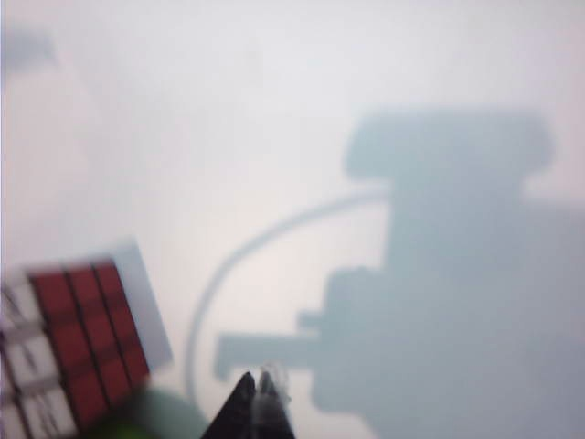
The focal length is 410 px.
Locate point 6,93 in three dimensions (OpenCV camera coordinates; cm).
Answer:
(-14.6, -6.3, 20.9)

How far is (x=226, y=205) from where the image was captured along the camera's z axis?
20.0 centimetres

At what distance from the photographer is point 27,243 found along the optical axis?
21.2cm

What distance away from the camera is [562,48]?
6.89 inches

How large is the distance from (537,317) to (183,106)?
0.189 m

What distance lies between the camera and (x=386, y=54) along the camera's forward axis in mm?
184

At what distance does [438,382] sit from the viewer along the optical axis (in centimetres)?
19.2

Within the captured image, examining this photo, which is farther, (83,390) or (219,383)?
(219,383)

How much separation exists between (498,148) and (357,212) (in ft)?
0.220

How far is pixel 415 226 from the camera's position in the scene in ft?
0.623

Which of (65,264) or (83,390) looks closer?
(83,390)

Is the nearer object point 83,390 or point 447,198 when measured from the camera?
point 83,390

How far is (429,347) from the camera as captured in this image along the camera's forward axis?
0.629 ft

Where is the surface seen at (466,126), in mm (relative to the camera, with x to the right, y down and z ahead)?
(74, -40, 184)

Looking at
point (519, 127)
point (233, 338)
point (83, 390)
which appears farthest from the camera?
point (233, 338)

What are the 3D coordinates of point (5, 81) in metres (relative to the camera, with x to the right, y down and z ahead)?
(-0.147, -0.068, 0.209)

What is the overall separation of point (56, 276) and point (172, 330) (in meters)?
0.061

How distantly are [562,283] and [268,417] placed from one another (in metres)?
0.159

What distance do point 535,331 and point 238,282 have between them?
13.7 cm

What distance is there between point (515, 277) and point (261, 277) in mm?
115

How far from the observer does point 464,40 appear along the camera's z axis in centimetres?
18.0

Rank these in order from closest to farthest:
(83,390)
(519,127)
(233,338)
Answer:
1. (83,390)
2. (519,127)
3. (233,338)

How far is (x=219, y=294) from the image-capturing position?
0.662 feet
